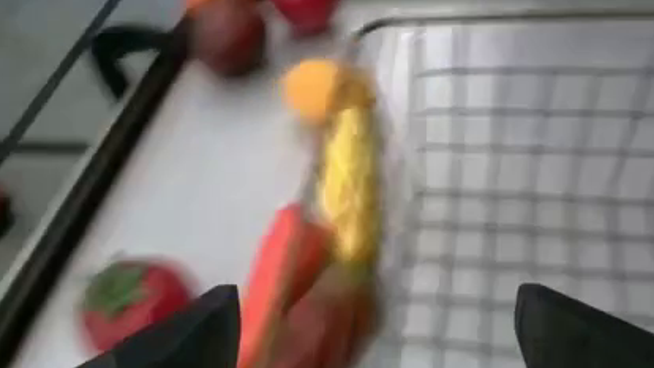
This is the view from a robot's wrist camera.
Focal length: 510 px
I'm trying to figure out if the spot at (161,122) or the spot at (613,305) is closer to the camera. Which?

the spot at (613,305)

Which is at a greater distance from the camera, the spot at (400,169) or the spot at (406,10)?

the spot at (406,10)

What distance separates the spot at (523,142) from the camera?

~15.1 inches

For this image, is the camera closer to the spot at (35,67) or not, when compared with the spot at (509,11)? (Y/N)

N

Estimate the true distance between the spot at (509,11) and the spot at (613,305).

~12.1 inches

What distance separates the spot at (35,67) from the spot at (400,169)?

~91.5 inches

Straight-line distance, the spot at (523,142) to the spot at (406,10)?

~8.3 inches

